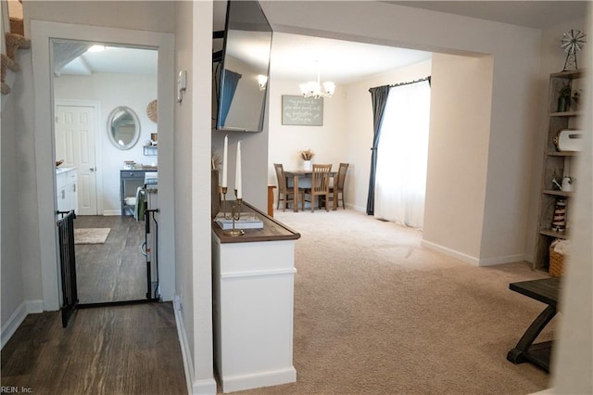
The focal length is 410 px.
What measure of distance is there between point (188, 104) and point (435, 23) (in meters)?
2.77

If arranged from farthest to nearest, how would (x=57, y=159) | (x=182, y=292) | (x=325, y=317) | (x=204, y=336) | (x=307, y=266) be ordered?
(x=57, y=159) → (x=307, y=266) → (x=325, y=317) → (x=182, y=292) → (x=204, y=336)

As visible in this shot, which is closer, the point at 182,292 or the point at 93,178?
the point at 182,292

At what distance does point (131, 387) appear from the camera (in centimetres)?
203

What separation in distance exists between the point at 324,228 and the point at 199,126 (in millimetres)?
4468

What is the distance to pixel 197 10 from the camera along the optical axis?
5.66ft

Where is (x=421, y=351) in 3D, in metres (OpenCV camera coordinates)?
(0.74, 0.92, 2.44)

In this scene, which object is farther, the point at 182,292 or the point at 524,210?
the point at 524,210

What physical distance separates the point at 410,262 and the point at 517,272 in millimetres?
1022

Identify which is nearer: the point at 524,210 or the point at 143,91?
the point at 524,210

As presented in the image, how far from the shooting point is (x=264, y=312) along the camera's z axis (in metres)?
2.03

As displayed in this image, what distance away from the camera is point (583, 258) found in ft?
1.35

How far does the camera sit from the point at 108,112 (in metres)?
6.96

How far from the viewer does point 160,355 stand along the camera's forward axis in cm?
236

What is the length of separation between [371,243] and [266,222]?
3110 mm

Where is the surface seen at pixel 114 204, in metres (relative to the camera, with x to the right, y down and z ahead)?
(-3.17, 0.12, 7.10)

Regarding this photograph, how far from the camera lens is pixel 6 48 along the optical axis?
2.45 metres

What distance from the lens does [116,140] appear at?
7.04 m

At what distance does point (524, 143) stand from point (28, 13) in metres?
4.51

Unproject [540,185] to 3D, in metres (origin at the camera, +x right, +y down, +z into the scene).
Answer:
(2.47, -0.12, 4.12)

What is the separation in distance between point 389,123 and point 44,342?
5.76 meters

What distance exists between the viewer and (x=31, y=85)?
8.98ft

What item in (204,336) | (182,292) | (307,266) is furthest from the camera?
(307,266)
